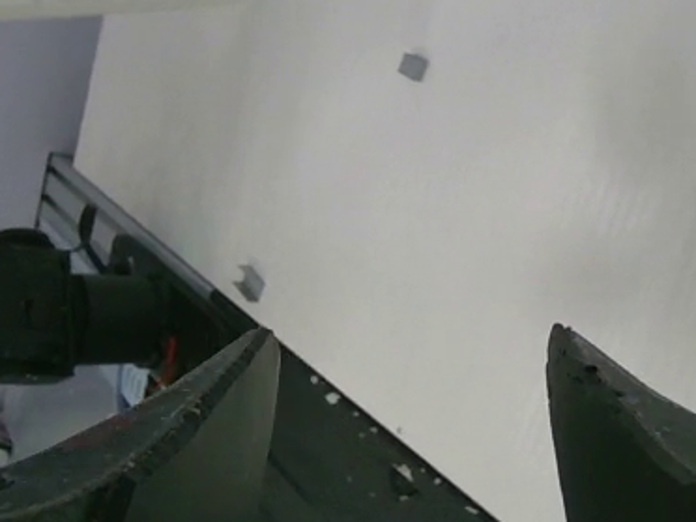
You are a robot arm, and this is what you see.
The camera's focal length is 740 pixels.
Input: What's the depth of the spot at [227, 461] in this frame (centimeters)? Answer in JSON.
Output: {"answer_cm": 11.5}
Input: Out of the spot at [693, 120] and the spot at [281, 285], which is closer in? Answer in JSON.
Output: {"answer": "spot at [693, 120]"}
Input: distance camera the spot at [40, 246]
[centimeters] Answer in JSON.
Output: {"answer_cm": 47.6}
Input: What's the depth to the spot at [158, 406] (centimeters)? Answer in JSON.
Output: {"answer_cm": 10.5}
Input: Estimate the distance between the camera and the spot at [668, 126]. [centimeters] Answer in JSON.
Output: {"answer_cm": 25.7}
Input: Guess how far the spot at [83, 481] is from the lens. [centimeters] Answer in JSON.
Output: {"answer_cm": 7.9}
